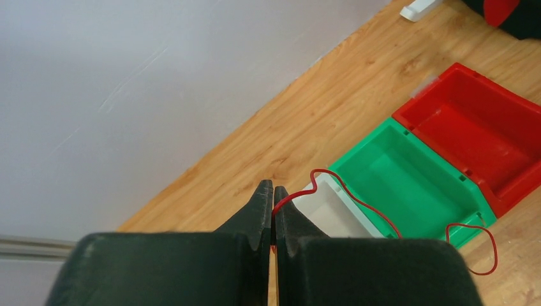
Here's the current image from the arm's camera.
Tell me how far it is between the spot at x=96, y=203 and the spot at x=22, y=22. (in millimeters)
353
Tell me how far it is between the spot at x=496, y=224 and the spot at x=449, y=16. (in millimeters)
377
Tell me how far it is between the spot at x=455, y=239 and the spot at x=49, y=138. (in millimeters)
590
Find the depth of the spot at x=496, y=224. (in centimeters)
36.2
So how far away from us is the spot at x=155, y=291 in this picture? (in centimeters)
3.0
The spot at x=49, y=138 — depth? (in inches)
16.4
